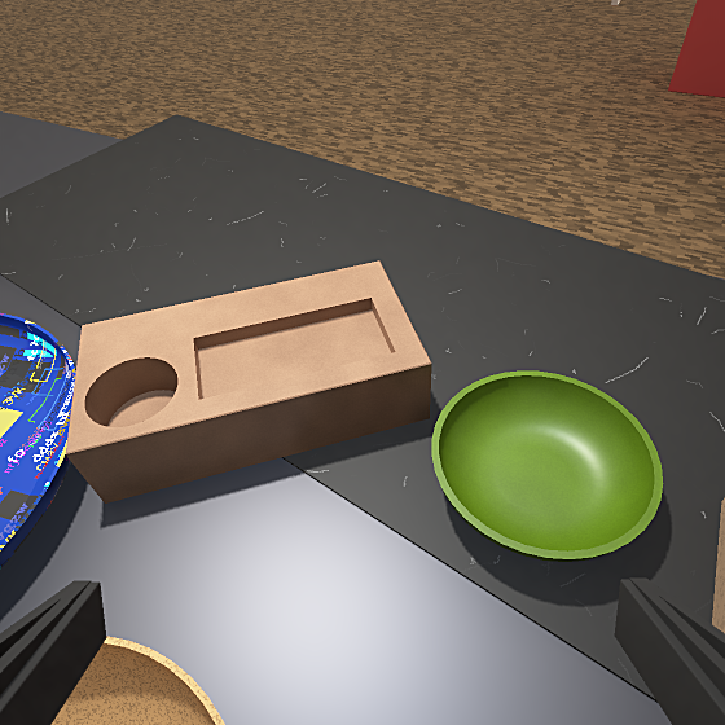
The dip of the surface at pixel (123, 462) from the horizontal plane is 90 degrees.
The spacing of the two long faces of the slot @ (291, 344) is 40 millimeters.
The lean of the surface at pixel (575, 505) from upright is 90 degrees.
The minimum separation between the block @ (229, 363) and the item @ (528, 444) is 11 millimeters.
